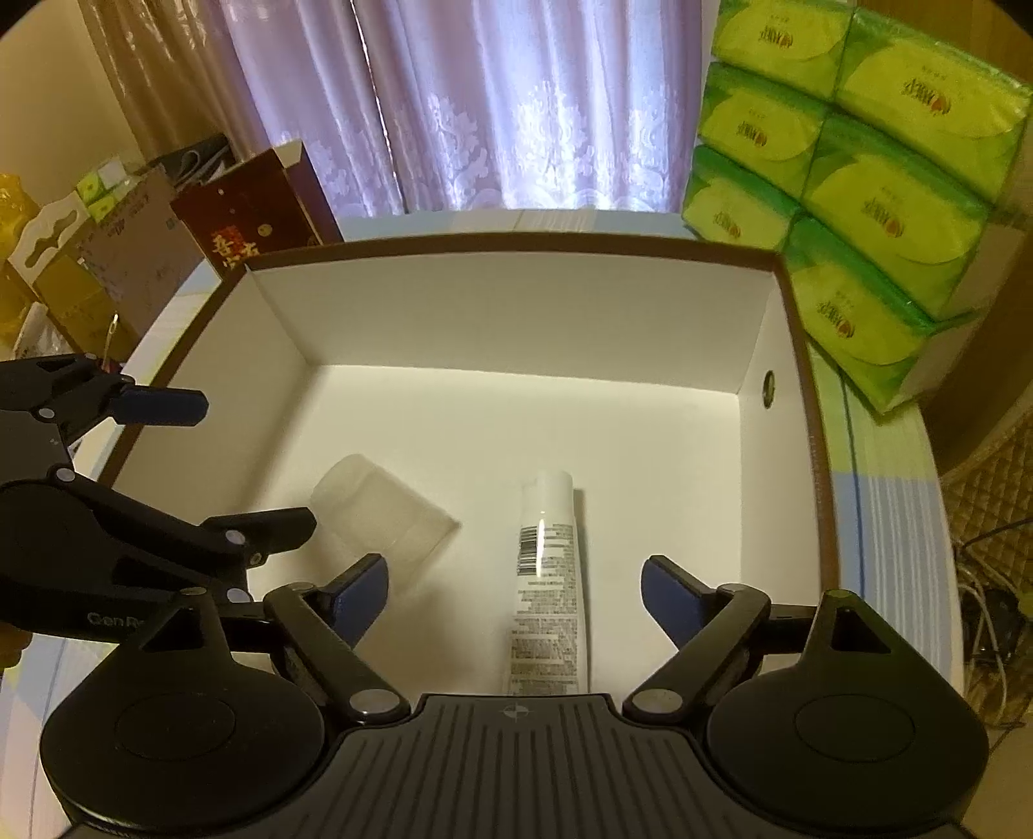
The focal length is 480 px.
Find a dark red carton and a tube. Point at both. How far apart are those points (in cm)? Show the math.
Dark red carton: at (259, 213), depth: about 30.9 cm
Tube: at (549, 581), depth: about 23.4 cm
Gap across the image: about 33.2 cm
Depth gap = 30.9 - 23.4 = 7.5 cm
Total distance = sqrt(gap across the image^2 + depth gap^2) = sqrt(33.2^2 + 7.5^2) = 34.0 cm
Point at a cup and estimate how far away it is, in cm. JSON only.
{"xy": [381, 510], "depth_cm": 26.0}
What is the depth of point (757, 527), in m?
0.221
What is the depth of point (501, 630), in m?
0.244
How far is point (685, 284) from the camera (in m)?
0.233
